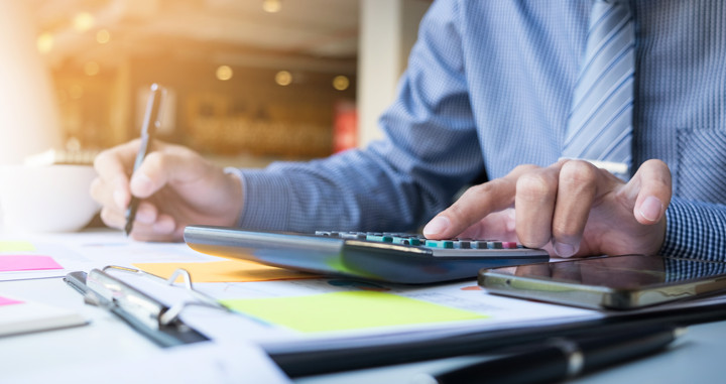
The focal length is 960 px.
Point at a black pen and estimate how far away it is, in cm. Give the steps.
Location: (146, 145)
Endpoints: (126, 234), (158, 85)
Size in pixels = sqrt((158 - 126)**2 + (234 - 85)**2) = 152 px
Real size ~ 12.0 cm
Distance = focal length * real size / size in pixels = 960 * 12.0 / 152 = 75.8 cm
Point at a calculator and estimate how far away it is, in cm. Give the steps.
Location: (362, 253)
Endpoints: (187, 241), (547, 259)
Size in pixels = sqrt((547 - 187)**2 + (259 - 241)**2) = 360 px
Real size ~ 17.2 cm
Distance = focal length * real size / size in pixels = 960 * 17.2 / 360 = 45.9 cm
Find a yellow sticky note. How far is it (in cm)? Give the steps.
Location: (348, 311)
Endpoints: (221, 301), (485, 315)
Size in pixels = sqrt((485 - 221)**2 + (315 - 301)**2) = 264 px
Real size ~ 11.1 cm
Distance = focal length * real size / size in pixels = 960 * 11.1 / 264 = 40.4 cm
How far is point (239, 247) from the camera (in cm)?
47.5
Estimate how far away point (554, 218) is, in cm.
54.3
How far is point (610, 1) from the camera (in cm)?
76.4
